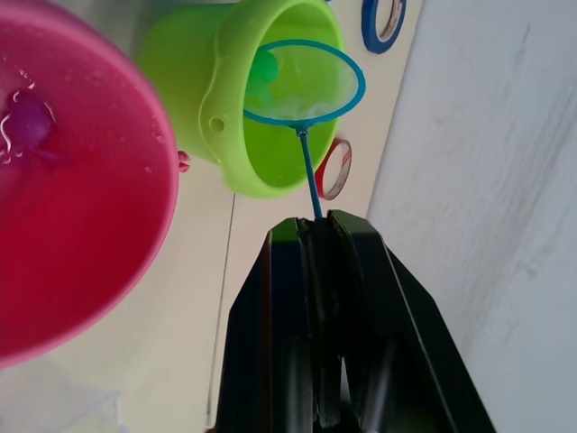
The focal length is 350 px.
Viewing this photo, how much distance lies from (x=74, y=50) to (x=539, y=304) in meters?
0.710

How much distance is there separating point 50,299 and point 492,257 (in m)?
0.647

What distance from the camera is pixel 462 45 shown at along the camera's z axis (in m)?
0.531

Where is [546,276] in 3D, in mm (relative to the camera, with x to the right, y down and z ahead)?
(420, 102, 569)

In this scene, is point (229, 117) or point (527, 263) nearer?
point (229, 117)

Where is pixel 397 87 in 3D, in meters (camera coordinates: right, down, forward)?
(0.158, -0.185, 0.514)

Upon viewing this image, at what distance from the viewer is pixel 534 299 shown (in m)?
0.587

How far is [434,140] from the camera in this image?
23.26 inches

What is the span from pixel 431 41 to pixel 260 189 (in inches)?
19.73

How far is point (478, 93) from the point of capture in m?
0.539

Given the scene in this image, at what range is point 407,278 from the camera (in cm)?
6.6

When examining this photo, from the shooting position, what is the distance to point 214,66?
5.99 inches

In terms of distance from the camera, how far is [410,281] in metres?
0.065

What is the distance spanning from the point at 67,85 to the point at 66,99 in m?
0.010

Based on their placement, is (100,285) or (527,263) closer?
(100,285)

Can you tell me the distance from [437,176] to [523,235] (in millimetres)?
166

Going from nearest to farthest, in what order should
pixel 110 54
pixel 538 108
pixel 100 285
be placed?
pixel 110 54
pixel 100 285
pixel 538 108

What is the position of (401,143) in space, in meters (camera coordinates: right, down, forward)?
(0.197, -0.122, 0.618)

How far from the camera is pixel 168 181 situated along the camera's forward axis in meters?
0.137

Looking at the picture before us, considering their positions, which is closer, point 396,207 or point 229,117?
point 229,117

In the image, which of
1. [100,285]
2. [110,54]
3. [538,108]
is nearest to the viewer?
[110,54]

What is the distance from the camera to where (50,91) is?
144 mm

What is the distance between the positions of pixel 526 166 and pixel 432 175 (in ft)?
0.452
